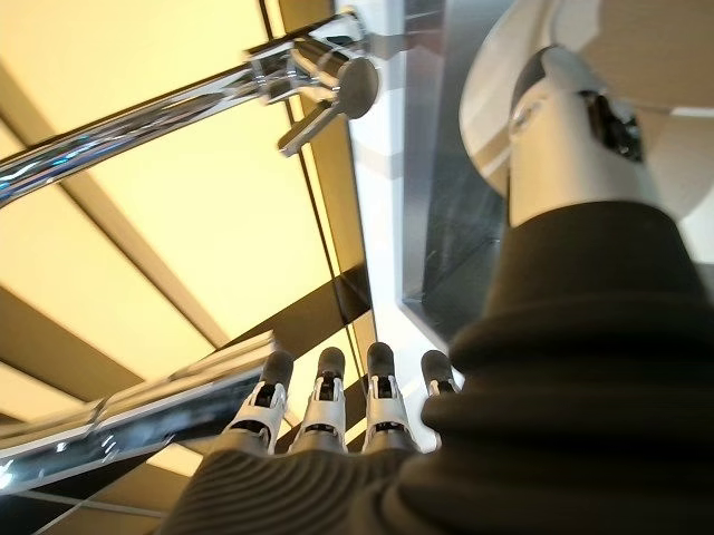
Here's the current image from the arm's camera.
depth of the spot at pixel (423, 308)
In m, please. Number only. 0.658
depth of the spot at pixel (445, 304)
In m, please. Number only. 0.645
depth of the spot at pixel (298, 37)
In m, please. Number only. 0.271
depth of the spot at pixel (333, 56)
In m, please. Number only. 0.262
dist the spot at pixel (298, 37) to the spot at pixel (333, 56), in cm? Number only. 3.6
